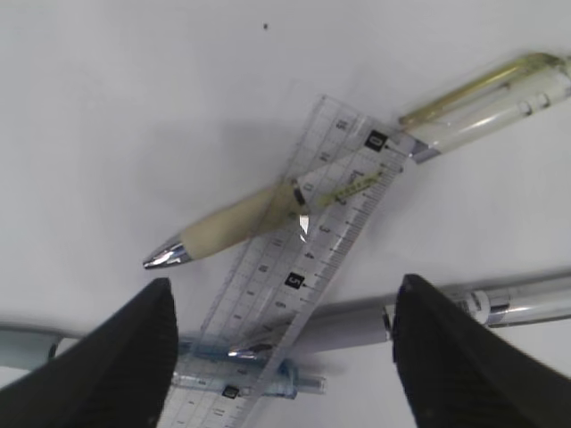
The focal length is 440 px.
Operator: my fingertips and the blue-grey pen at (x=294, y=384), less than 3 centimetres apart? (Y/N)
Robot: N.
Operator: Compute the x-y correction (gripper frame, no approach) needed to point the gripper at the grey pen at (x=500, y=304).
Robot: Right: 7.3 centimetres, down: 2.0 centimetres.
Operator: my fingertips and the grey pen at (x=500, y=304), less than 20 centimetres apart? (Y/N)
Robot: Y.
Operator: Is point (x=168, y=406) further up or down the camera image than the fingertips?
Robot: Down.
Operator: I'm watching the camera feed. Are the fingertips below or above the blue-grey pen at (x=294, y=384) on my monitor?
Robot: Above.
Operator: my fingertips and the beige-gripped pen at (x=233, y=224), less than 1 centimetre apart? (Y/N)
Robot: N.
